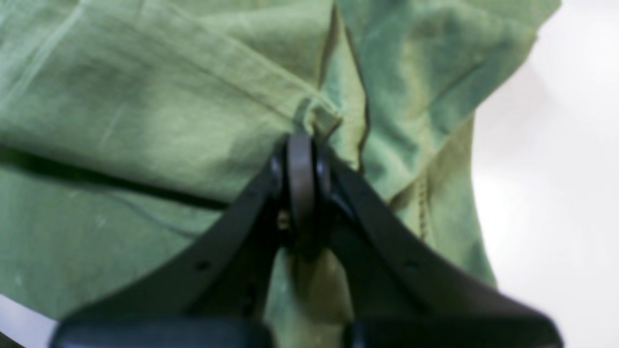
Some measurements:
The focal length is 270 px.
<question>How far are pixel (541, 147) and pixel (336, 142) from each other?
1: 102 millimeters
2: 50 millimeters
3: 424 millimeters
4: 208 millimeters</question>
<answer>1</answer>
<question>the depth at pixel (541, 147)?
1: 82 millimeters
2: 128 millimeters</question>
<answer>2</answer>
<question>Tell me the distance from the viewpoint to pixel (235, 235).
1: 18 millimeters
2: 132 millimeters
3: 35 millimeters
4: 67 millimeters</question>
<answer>4</answer>
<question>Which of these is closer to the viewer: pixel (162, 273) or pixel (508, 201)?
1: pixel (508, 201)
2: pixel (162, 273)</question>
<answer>2</answer>
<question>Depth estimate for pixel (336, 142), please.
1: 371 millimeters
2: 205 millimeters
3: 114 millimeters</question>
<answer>3</answer>
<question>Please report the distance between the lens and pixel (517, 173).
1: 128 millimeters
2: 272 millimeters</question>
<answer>1</answer>
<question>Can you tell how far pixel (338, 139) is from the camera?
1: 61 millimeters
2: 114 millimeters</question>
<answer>2</answer>
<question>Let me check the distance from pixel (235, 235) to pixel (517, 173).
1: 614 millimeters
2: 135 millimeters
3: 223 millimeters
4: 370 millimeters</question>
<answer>2</answer>
